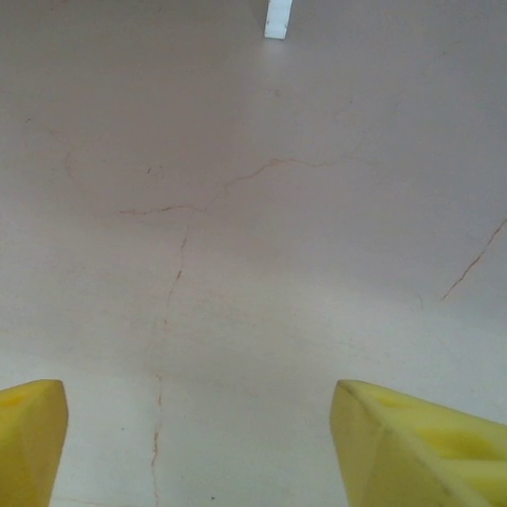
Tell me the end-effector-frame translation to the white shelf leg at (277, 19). Right by 41 mm, then up by 85 mm, then forward by 185 mm.
